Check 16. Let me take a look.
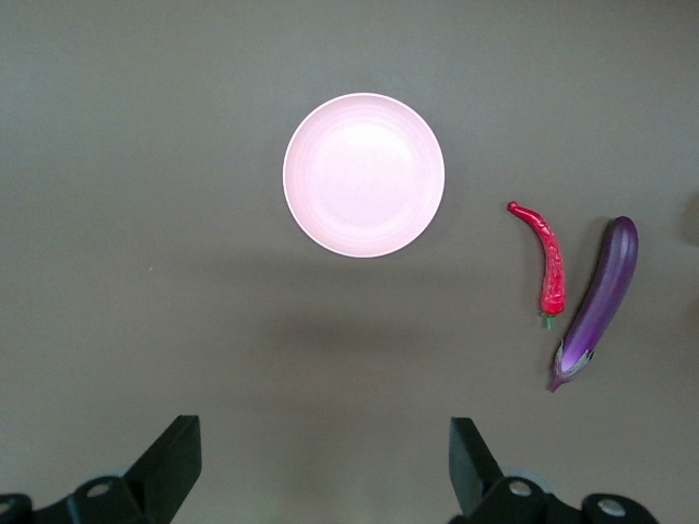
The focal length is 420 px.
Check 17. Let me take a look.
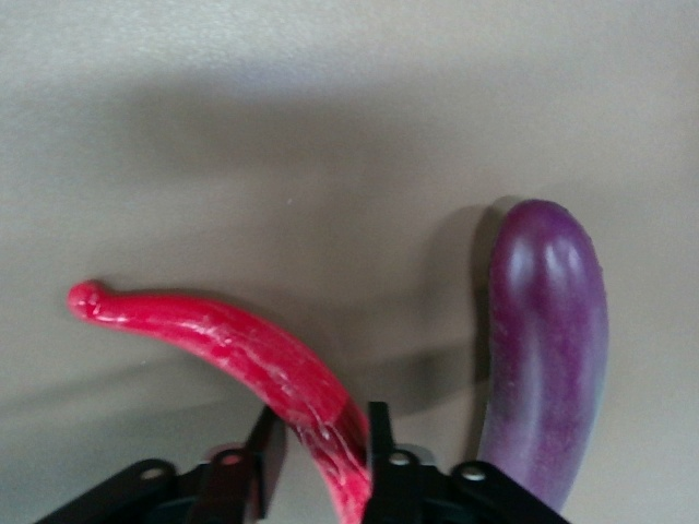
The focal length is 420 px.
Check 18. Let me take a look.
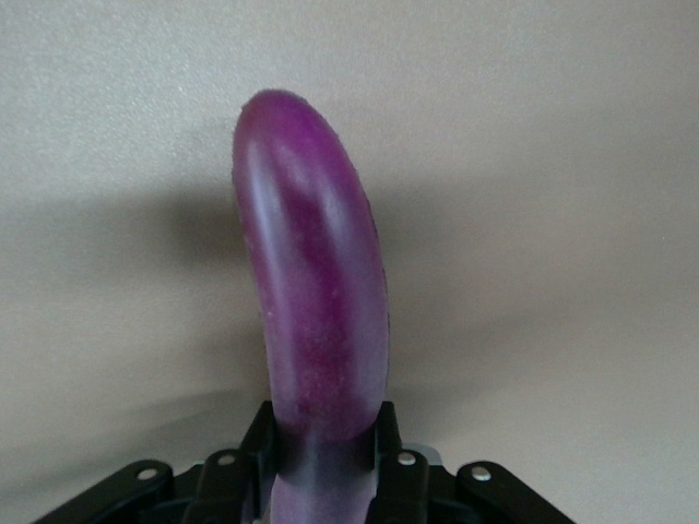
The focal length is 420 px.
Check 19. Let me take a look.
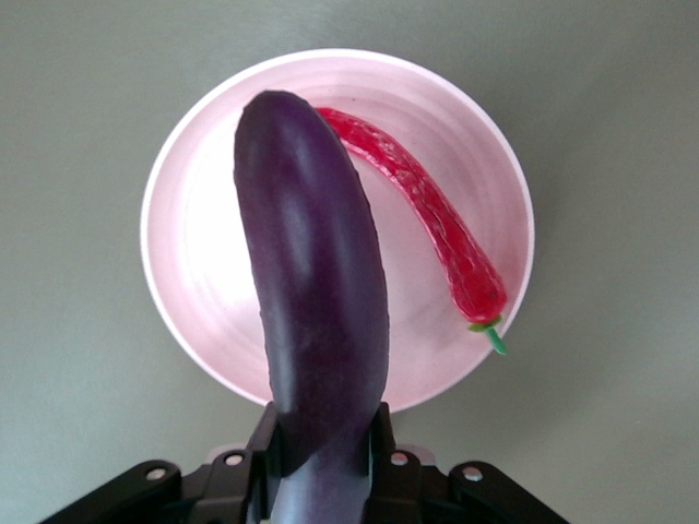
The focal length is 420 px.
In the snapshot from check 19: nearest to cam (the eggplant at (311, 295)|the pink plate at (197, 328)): The eggplant.
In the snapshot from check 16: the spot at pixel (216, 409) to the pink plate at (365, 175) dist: 394 millimeters.
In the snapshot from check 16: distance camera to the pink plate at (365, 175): 534 millimeters.
